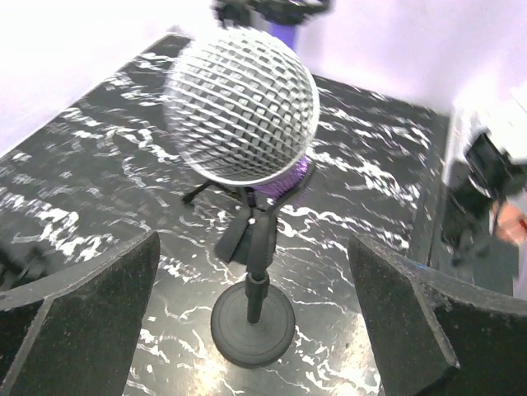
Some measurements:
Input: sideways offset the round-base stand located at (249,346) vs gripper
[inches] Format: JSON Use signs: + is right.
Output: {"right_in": -0.3}
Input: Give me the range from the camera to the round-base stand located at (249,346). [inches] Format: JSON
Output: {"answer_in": 15.8}
